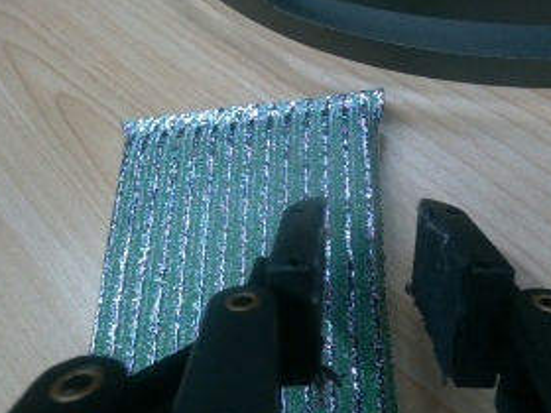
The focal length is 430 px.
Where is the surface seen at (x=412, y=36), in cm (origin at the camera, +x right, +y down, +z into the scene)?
(4.6, -5.7, 14.0)

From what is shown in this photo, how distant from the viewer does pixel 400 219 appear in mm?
127

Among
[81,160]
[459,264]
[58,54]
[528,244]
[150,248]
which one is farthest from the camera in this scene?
[58,54]

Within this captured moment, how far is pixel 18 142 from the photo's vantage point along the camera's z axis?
0.619 ft

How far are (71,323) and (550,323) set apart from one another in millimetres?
142

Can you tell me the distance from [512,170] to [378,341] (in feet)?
0.242

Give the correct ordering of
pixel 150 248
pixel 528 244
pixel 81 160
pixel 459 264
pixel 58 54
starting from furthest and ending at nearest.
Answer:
pixel 58 54
pixel 81 160
pixel 150 248
pixel 528 244
pixel 459 264

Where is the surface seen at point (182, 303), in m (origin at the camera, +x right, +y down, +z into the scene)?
(-0.026, 0.028, 0.126)

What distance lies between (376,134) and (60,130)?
129mm

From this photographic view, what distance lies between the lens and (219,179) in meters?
0.148

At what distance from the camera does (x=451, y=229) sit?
8.1 cm

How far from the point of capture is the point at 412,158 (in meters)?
0.140

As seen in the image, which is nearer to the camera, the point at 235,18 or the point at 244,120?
the point at 244,120

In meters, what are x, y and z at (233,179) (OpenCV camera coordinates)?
(-0.014, -0.009, 0.147)

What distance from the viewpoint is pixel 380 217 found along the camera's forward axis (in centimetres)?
12.0

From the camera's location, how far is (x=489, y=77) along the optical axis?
0.140m

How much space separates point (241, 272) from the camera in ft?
0.411

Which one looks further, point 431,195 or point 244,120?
point 244,120

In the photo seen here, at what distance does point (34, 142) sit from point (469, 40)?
17.1cm

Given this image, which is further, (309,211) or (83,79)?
(83,79)

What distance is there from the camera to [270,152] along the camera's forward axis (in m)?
0.148

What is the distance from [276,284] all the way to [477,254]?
35mm

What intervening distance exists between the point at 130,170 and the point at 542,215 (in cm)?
14.1
